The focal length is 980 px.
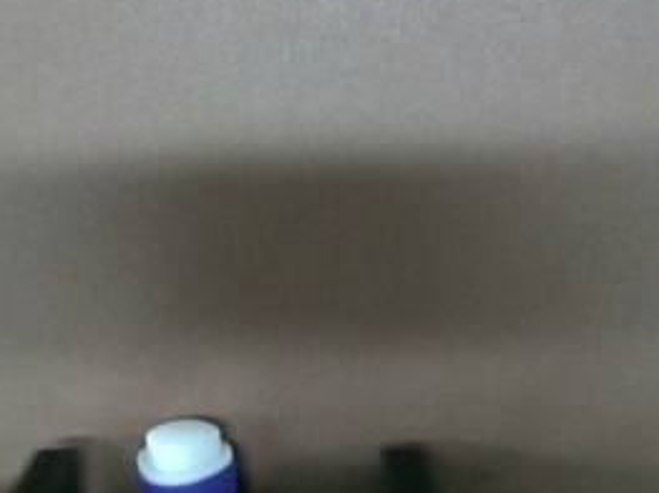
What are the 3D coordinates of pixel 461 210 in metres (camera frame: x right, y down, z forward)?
(0.020, -0.006, 0.149)

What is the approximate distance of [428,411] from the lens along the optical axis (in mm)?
155

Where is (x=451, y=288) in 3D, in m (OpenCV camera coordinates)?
(0.018, 0.006, 0.151)

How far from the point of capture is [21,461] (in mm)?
160

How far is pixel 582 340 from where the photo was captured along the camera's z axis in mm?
151

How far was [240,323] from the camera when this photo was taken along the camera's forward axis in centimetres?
15.4

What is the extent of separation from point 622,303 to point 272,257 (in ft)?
0.174

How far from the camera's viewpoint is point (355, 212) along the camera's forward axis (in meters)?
0.149

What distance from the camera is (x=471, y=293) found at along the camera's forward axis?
151 mm

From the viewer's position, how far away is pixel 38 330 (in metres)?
0.155

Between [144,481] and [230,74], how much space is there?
2.47 inches

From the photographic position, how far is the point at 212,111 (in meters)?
0.147

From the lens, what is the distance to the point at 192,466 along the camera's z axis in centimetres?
14.9

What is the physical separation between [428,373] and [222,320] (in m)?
0.033

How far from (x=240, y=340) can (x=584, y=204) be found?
0.185 feet

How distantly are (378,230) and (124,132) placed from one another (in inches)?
1.65

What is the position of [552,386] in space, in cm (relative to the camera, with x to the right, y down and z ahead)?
(3.4, 2.1, 15.3)

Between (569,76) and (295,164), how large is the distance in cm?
4.3
